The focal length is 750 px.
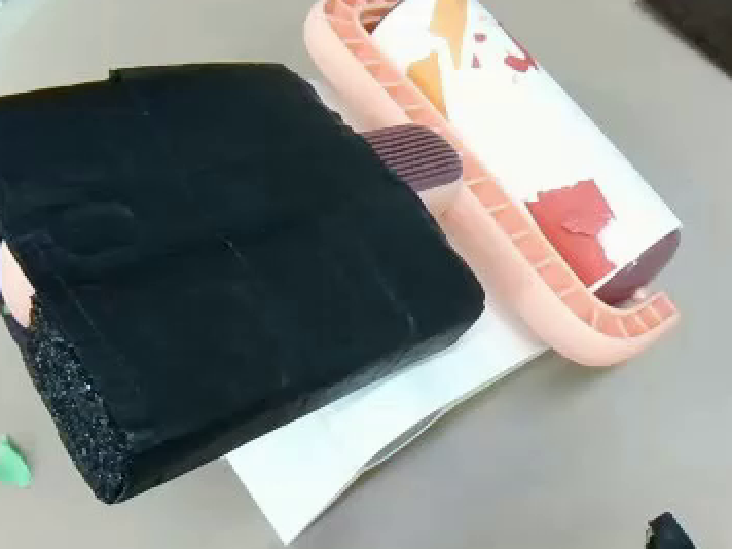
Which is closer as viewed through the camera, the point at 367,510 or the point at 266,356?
the point at 266,356

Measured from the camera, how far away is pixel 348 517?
9.33 inches

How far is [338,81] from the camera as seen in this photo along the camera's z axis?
204 millimetres

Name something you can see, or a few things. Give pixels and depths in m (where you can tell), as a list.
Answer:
- white sheet (364, 434)
- chunky black foam block (202, 270): 0.122 m

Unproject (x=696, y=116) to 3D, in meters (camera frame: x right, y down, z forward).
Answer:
(0.119, -0.058, 0.248)

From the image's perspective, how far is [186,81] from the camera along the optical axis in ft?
0.495

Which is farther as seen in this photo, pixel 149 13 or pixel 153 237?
pixel 149 13

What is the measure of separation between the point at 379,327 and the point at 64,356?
5.5 centimetres

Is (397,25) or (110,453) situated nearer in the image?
(110,453)

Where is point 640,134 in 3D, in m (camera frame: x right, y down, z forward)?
(0.097, -0.050, 0.250)

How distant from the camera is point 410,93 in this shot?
19.9cm

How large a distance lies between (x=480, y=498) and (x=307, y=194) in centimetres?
13.2

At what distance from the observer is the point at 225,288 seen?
0.401 feet

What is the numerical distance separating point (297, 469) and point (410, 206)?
0.095 meters

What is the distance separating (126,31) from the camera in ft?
0.994

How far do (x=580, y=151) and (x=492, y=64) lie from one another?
0.035 metres

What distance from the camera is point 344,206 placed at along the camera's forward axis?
0.147m

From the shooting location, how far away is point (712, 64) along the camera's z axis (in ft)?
0.823
